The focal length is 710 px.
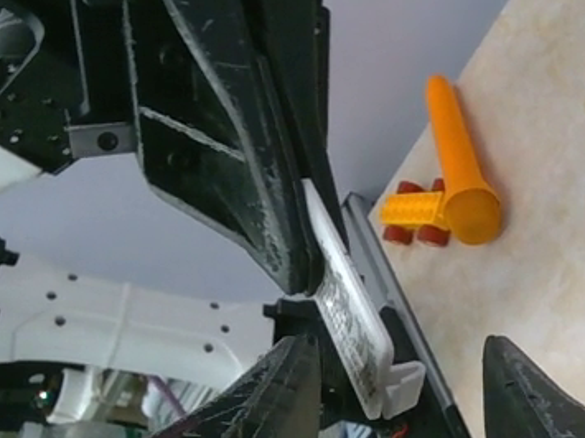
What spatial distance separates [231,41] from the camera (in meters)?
0.178

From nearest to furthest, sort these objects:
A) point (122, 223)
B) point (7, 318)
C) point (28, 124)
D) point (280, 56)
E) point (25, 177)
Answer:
point (280, 56), point (28, 124), point (25, 177), point (7, 318), point (122, 223)

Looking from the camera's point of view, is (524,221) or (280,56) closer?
(280,56)

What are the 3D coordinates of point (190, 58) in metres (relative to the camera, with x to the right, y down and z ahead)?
(-0.025, -0.042, 0.194)

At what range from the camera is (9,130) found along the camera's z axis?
0.334 m

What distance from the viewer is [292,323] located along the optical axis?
21.87 inches

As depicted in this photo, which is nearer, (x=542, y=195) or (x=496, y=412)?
(x=496, y=412)

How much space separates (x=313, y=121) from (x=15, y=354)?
0.400m

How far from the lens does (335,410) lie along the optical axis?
0.564m

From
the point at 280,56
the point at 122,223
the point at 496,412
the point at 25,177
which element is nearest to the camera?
the point at 496,412

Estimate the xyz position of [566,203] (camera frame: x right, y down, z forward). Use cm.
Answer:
(21.2, -1.3, 53.0)

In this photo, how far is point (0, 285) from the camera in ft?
1.673

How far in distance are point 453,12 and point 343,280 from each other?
67.5 centimetres

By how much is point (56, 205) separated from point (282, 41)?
0.686 metres

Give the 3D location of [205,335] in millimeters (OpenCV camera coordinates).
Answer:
(-61, 85, 533)

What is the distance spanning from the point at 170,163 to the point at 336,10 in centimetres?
59.1

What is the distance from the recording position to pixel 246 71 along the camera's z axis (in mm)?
175

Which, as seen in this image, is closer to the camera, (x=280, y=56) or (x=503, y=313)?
(x=280, y=56)

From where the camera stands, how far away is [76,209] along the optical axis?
0.829 metres

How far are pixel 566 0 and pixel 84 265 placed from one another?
0.595m

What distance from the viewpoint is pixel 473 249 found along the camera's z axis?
24.28 inches

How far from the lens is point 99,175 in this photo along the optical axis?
81.1 cm

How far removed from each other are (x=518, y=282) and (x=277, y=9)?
1.374ft
